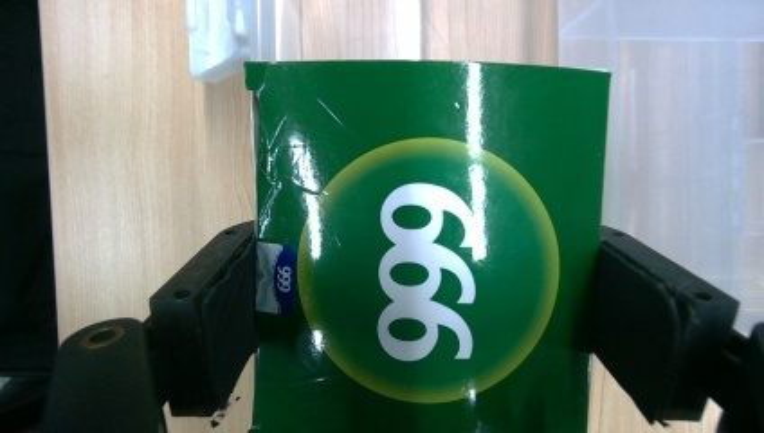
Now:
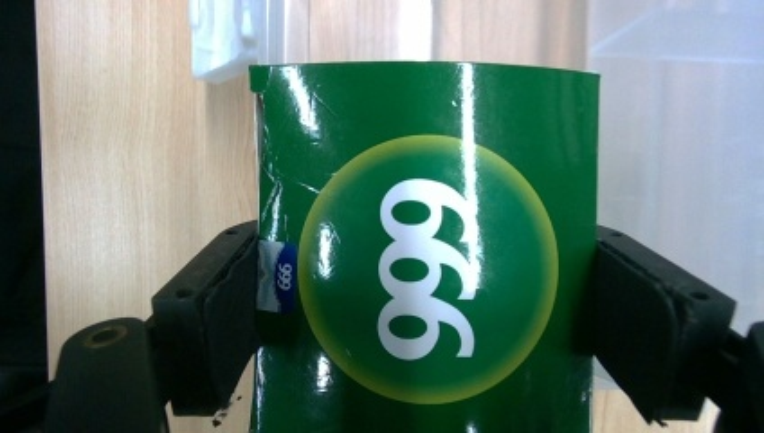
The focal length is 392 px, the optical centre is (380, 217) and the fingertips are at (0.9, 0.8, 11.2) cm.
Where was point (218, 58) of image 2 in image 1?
[214, 58]
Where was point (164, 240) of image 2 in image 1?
[168, 238]
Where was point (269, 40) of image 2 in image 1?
[261, 39]
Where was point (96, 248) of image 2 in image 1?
[103, 246]
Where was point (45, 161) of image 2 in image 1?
[53, 165]
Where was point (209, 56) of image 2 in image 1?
[206, 57]
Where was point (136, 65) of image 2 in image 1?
[136, 71]
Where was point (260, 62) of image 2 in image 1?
[254, 59]
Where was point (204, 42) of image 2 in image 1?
[200, 44]
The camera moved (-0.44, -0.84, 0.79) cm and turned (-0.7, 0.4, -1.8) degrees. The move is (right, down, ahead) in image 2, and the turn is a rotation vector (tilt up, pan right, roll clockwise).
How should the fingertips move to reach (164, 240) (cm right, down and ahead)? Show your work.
Same point in image 1: (168, 238)
Lens distortion: small, but there's too little parallax to triangulate reliably
Depth by eye ≈ 23.2 cm
Right of the camera = (x - centre x) * depth / focal length = (164 - 380) * 23.2 / 392 = -12.8 cm
Down from the camera = (y - centre y) * depth / focal length = (240 - 217) * 23.2 / 392 = 1.4 cm
Offset = (right, down, depth) - fingertips = (-12.8, 1.4, 23.2) - (0.9, 0.8, 11.2) = (-13.7, 0.6, 12.0) cm
If I closed now, would that point be between the fingertips? no
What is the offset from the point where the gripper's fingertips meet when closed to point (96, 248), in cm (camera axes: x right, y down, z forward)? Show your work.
Same point in image 1: (103, 246)
Lens distortion: small
Corrected for the turn = (103, 246) rotated by (0.7, -0.4, 1.8) degrees = (98, 233)
Shift in y = 233 - 248 = -15 px
Pixels from centre = 233 - 217 = 16 px
Depth = (focal length * move down - pixels from centre * move ahead) / shift = (392 * (-0.84) - 16 * 0.79) / (-15) = (-329.28 - 12.64) / (-15) = -341.92 / (-15) = 22.8 cm
Right of the camera ≈ -16.7 cm
Down from the camera ≈ 1.8 cm
Offset = (right, down, depth) - fingertips = (-16.7, 1.8, 22.8) - (0.9, 0.8, 11.2) = (-17.6, 1.0, 11.6) cm
If I closed now, would that point be between the fingertips? no
